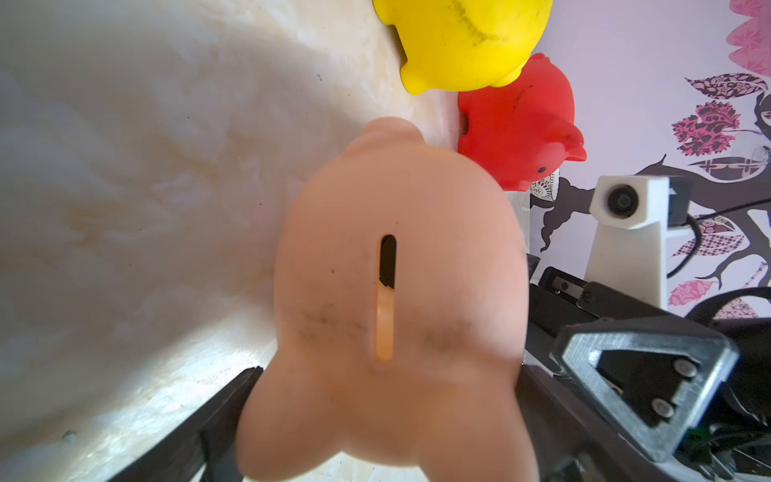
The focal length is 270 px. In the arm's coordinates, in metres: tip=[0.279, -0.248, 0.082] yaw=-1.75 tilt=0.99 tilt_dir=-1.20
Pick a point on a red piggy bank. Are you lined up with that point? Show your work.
Red piggy bank: at (520, 137)
Going straight down, the gripper lands at: (388, 383)
Offset right in the image: about 0.200 m
Offset up in the image: about 0.129 m
Image right, in the arm's axes = (cos(yaw), sin(yaw)) = (cos(-1.75), sin(-1.75)) = (-0.178, -0.984)
Image up, in the arm's axes = (-sin(yaw), cos(yaw)) = (0.984, -0.178)
Move = offset right * image right + offset up * image up = 0.200 * (-0.178, -0.984) + 0.129 * (0.984, -0.178) = (0.091, -0.220) m
Target = tip + move = (0.279, -0.248) + (0.091, -0.220) = (0.370, -0.468) m
Distance to move = sqrt(0.091^2 + (-0.220)^2) = 0.238 m
Lined up (within 0.02 m)? 0.238 >= 0.02, so no
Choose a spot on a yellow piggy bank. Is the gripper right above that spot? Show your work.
Yellow piggy bank: at (470, 42)
Going straight down, the gripper lands at: (388, 383)
Offset right in the image: about 0.084 m
Offset up in the image: about 0.154 m
Image right, in the arm's axes = (cos(yaw), sin(yaw)) = (cos(-1.75), sin(-1.75)) = (-0.178, -0.984)
Image up, in the arm's axes = (-sin(yaw), cos(yaw)) = (0.984, -0.178)
Move = offset right * image right + offset up * image up = 0.084 * (-0.178, -0.984) + 0.154 * (0.984, -0.178) = (0.137, -0.110) m
Target = tip + move = (0.279, -0.248) + (0.137, -0.110) = (0.416, -0.358) m
Distance to move = sqrt(0.137^2 + (-0.110)^2) = 0.176 m
Lined up (within 0.02 m)? 0.176 >= 0.02, so no
